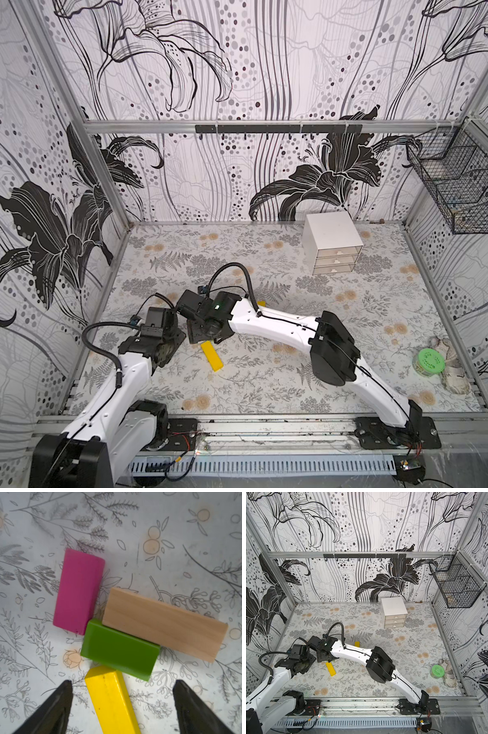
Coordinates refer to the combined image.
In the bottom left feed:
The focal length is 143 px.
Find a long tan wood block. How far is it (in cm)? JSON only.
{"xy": [164, 624], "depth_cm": 10.8}
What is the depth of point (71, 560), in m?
0.11
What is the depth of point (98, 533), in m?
0.12
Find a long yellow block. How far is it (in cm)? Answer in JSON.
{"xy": [111, 699], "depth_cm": 12.3}
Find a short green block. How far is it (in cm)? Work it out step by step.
Pixel: (119, 650)
Edges: (84, 635), (154, 665)
Span in pixels = √((154 − 84)² + (665 − 635)²) = 76 px
Physical span ≈ 6.0 cm
Distance = focal length × physical span ÷ span in pixels = 143 × 6.0 ÷ 76 = 11.3 cm
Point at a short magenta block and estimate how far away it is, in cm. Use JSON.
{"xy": [79, 592], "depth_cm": 11.3}
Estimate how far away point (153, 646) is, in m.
0.11
